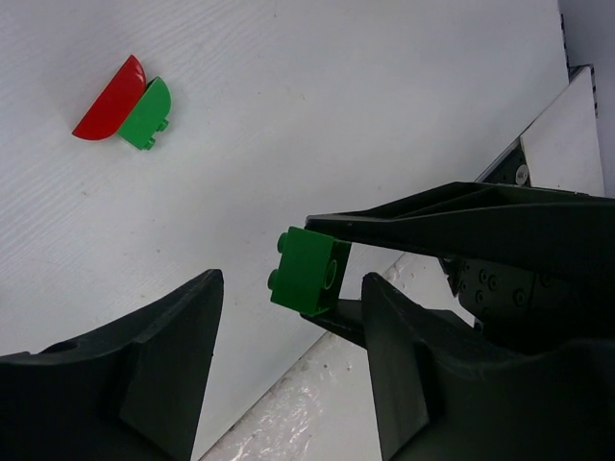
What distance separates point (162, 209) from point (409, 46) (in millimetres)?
294

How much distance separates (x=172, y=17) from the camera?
268mm

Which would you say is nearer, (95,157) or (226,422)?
(95,157)

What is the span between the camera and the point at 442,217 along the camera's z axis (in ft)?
0.42

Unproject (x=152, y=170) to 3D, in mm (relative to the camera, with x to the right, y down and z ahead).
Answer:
(-116, -50, 286)

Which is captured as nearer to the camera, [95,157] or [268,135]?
[95,157]

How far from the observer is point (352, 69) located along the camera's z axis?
0.35 m

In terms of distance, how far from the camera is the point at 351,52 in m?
0.35

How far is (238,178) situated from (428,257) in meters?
0.27

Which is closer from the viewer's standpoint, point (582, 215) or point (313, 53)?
point (582, 215)

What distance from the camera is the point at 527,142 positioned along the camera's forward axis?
525 mm

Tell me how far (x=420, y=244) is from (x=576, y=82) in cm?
60.7

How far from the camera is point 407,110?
0.40 meters

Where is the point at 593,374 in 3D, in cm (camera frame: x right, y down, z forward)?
(2.7, 1.3, 3.5)

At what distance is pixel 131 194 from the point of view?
11.10 inches

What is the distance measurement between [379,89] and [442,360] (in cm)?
35.8

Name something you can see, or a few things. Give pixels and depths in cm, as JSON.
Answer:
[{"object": "rounded red lego", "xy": [110, 98], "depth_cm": 23.4}, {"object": "rounded green lego", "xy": [149, 113], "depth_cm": 24.7}]

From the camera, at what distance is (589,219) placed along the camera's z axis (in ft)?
0.31
